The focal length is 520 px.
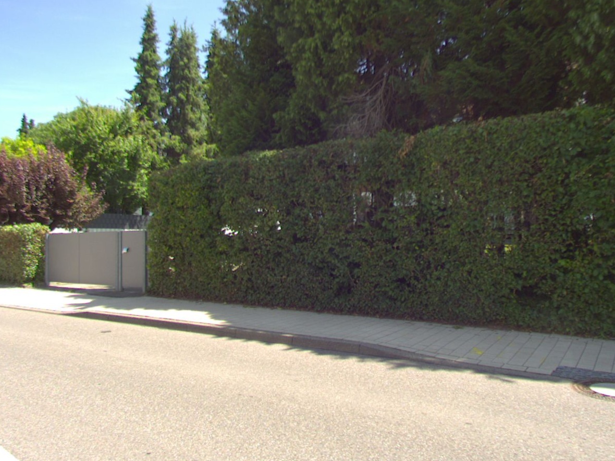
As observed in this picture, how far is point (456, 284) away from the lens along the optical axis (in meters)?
7.31

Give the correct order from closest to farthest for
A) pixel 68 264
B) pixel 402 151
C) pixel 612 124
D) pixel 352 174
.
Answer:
pixel 612 124 → pixel 402 151 → pixel 352 174 → pixel 68 264

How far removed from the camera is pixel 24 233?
14.8m

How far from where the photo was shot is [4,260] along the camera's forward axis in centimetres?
1570

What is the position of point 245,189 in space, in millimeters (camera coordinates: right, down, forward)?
(-1134, -728, 9514)

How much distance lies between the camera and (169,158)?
24.3 meters

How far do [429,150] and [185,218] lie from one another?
529 centimetres

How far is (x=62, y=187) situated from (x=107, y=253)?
193 inches

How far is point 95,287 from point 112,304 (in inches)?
126

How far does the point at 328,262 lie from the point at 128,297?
609cm

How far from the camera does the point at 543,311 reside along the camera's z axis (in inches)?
270

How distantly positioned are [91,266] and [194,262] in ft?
15.6

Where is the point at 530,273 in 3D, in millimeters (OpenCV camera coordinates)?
(2908, 549, 6806)

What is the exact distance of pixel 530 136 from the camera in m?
6.65

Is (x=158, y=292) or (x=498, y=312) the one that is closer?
(x=498, y=312)

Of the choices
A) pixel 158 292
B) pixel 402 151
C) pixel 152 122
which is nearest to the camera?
pixel 402 151

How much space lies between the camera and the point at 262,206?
30.7ft

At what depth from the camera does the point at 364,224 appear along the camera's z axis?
8.69 m

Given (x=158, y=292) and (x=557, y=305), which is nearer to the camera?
(x=557, y=305)

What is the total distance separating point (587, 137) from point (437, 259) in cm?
244

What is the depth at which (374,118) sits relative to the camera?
9.33 meters

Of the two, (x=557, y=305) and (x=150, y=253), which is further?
(x=150, y=253)

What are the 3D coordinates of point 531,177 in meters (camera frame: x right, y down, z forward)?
(2.89, -0.67, 6.71)
